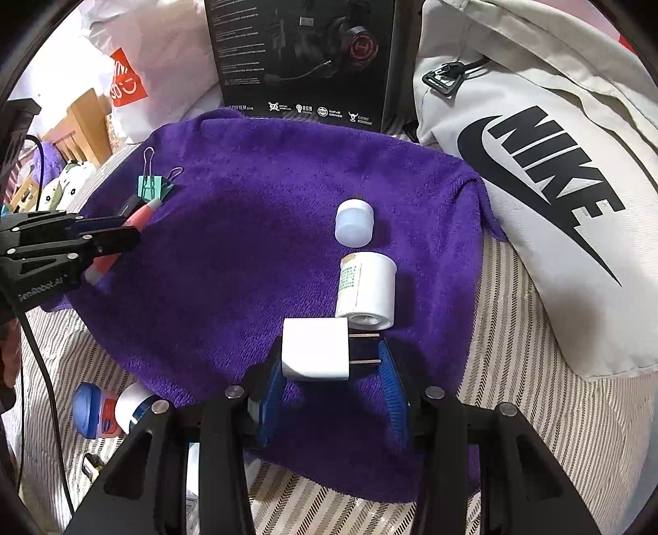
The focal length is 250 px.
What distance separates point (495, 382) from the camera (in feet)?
0.392

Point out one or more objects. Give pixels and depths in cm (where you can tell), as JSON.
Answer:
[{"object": "white jar", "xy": [366, 292], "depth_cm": 11.3}, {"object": "striped sheet", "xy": [514, 329], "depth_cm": 13.4}, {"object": "grey Nike bag", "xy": [543, 177]}, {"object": "small white USB light", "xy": [355, 222], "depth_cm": 14.1}, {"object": "white plug adapter", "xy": [315, 350], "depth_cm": 10.1}, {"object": "blue-capped tube", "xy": [111, 408]}]

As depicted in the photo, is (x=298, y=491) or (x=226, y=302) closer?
(x=298, y=491)

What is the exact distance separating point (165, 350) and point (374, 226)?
6.14 inches

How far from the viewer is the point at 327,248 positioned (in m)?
0.157

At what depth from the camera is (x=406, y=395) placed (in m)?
0.074

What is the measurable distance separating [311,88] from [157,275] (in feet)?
0.748

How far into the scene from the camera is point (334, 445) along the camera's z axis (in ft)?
0.335

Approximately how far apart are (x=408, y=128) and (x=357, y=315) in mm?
239

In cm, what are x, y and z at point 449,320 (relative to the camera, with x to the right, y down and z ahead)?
(5.3, 1.9, 10.8)

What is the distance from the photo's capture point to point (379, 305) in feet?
0.365

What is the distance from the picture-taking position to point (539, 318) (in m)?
0.136

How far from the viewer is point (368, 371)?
0.121 m

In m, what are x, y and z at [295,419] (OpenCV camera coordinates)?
(-0.019, 0.068, 0.109)

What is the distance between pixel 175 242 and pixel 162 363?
0.091m

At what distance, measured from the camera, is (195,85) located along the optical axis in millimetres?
213

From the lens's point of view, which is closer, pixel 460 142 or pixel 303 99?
pixel 460 142

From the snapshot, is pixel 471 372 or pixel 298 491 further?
pixel 471 372
